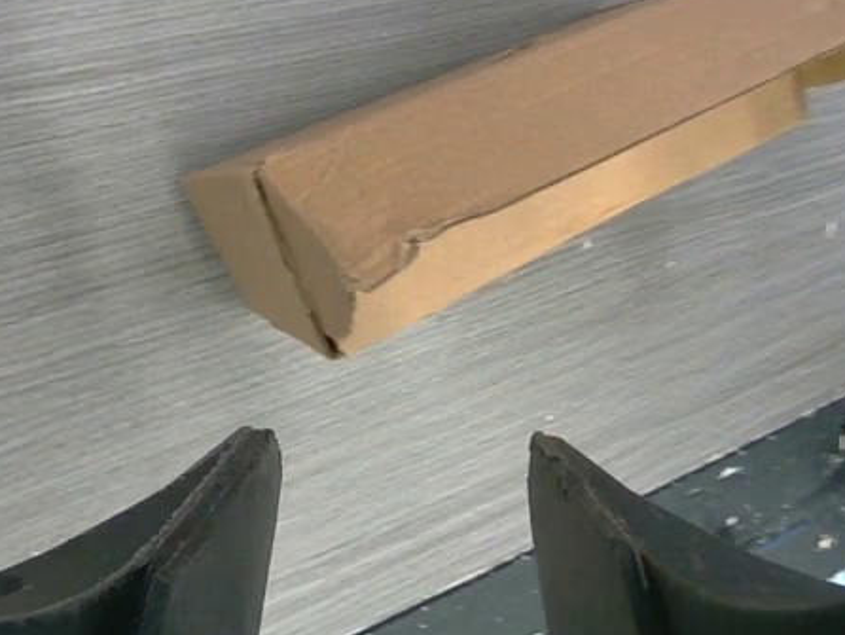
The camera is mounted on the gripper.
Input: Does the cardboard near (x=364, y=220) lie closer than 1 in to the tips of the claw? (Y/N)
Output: N
